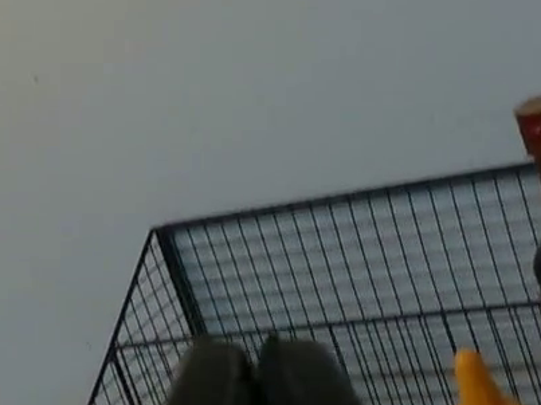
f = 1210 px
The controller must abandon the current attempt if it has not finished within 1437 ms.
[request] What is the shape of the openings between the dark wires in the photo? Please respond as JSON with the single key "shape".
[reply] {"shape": "rectangular"}
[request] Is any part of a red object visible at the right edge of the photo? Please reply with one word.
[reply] Yes
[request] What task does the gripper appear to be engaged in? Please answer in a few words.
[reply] Approaching a wire basket
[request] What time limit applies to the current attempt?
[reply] The current attempt is limited to 1437 ms.
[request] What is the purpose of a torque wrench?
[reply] Tightening fasteners to a set torque
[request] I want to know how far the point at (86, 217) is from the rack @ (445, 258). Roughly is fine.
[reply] 9in
